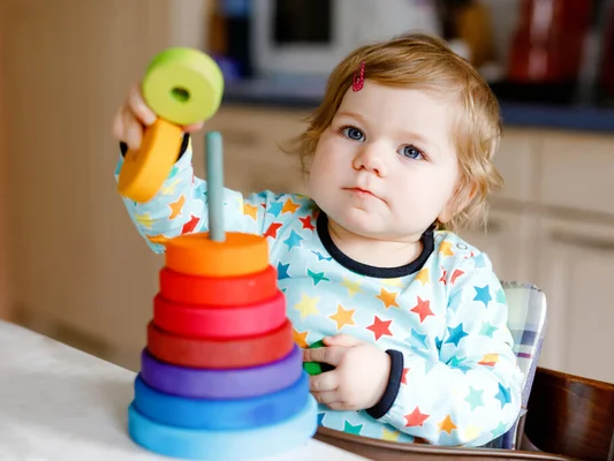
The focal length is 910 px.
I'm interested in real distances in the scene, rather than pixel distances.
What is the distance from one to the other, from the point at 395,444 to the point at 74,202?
108 inches

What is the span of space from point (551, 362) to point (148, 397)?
5.69 feet

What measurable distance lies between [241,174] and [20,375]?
2.05 metres

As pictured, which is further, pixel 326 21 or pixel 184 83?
pixel 326 21

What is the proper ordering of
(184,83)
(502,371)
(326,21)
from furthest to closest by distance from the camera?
1. (326,21)
2. (502,371)
3. (184,83)

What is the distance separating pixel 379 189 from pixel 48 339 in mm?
360

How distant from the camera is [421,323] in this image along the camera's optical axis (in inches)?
38.0

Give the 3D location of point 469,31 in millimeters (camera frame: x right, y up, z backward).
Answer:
(504, 616, -2824)

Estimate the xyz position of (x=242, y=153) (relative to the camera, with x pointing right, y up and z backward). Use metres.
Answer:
(-0.19, 0.23, -2.73)

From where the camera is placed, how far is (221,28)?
3100 mm

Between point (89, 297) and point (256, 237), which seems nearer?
point (256, 237)

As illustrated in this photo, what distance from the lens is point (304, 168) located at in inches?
47.2

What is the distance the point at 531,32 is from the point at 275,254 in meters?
1.74

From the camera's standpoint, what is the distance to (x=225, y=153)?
2830 mm

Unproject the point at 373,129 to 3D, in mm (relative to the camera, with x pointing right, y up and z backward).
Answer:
(70, 106, -960)

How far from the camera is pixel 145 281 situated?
3.08 meters

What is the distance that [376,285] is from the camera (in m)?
0.99

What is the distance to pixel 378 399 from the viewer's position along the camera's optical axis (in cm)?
82

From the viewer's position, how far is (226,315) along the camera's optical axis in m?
0.58

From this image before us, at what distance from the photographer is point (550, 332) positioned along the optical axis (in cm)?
216

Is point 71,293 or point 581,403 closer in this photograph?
point 581,403

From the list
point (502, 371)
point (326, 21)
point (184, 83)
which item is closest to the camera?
point (184, 83)

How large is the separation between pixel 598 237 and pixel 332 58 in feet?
4.06
